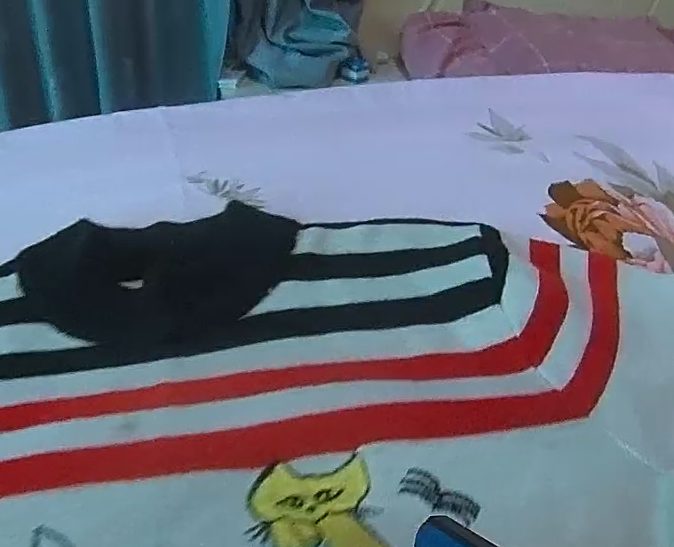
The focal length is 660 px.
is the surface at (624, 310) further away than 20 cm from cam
yes
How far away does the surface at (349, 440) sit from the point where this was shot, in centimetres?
27.3
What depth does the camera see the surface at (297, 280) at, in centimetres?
35.7
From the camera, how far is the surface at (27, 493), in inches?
9.3
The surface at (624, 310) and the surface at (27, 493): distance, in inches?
12.7
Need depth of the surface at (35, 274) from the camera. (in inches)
13.5
